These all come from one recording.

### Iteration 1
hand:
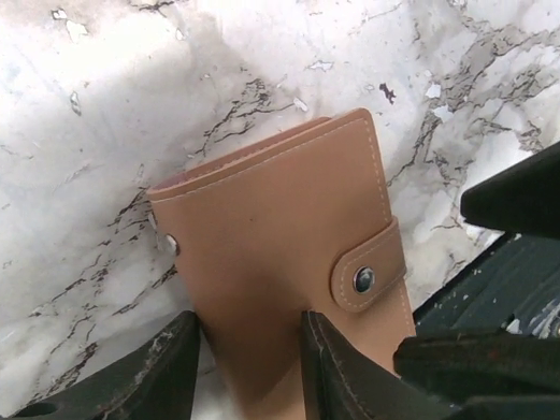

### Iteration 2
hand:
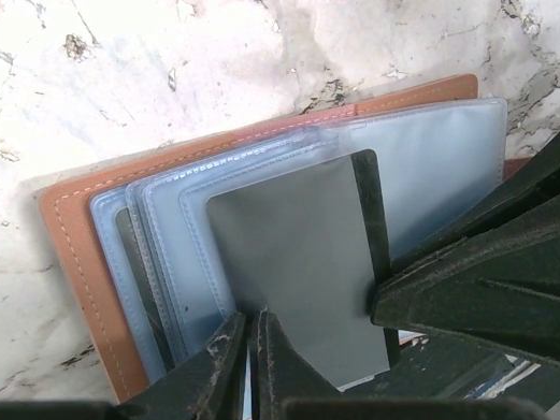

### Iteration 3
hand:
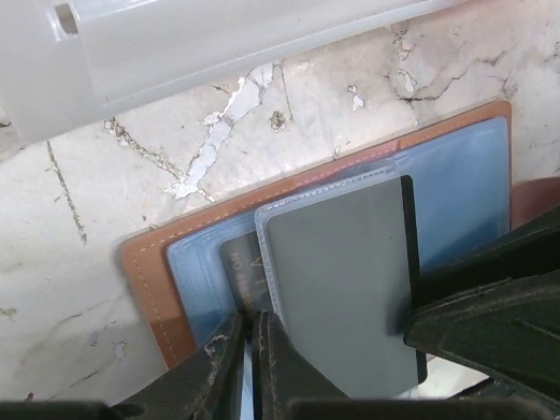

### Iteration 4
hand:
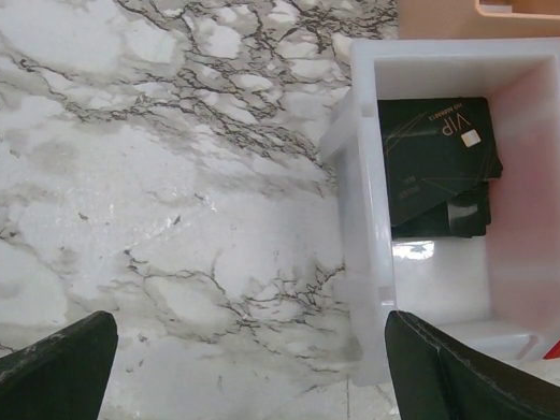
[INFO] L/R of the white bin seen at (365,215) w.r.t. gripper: Right
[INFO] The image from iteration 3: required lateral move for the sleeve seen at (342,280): Right
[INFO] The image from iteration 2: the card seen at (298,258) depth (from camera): 0.149 m
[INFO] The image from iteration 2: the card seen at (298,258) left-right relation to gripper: Right
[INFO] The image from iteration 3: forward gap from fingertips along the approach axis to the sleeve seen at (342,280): 0.018 m
